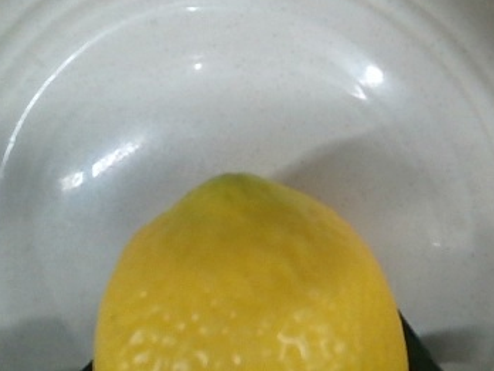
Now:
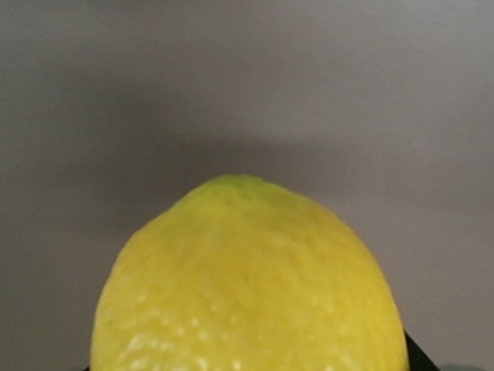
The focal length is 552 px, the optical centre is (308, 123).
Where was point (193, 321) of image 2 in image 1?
moved
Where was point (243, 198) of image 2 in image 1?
moved
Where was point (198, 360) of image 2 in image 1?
moved
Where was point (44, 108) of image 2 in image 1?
out of view
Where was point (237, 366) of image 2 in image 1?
moved
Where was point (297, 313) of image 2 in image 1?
moved
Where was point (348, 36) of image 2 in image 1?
out of view
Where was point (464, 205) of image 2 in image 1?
out of view
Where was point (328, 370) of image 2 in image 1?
moved
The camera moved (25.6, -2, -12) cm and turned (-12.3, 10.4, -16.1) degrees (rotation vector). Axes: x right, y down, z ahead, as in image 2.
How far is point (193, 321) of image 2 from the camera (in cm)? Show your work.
Match in image 1: it moved, so can't triangulate
Depth ≈ 9.4 cm
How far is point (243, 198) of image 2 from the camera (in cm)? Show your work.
Match in image 1: it moved, so can't triangulate
Depth ≈ 11.6 cm
